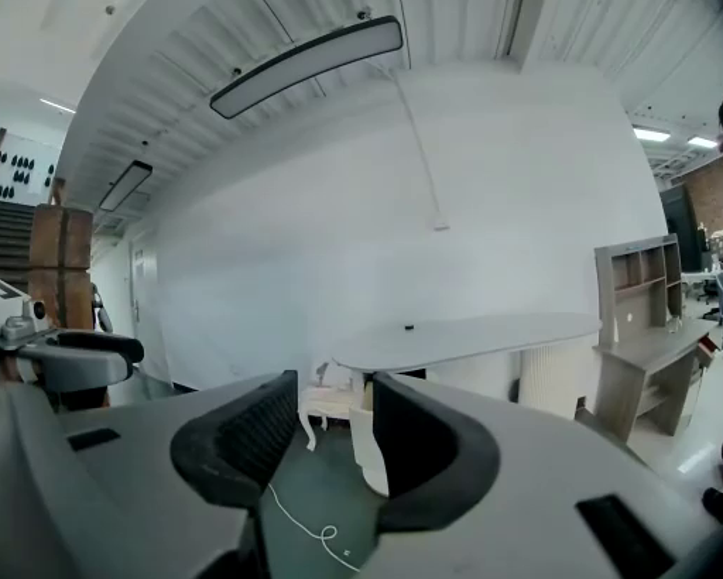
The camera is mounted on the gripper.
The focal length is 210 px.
closer to viewer point (475, 377) vs the table at pixel (469, 328) = The table at pixel (469, 328)
distance camera to point (195, 350) = 1.72 metres
camera proximity point (482, 391) vs point (185, 372) = Point (482, 391)
